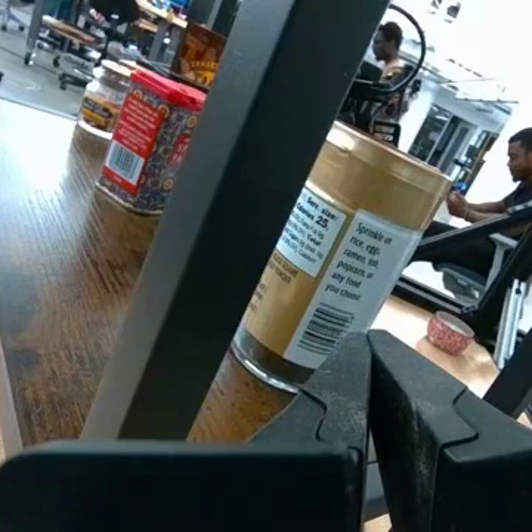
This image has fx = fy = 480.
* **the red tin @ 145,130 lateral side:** left
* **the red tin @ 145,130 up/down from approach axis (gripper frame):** up: 35 millimetres
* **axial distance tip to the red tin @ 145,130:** 220 millimetres
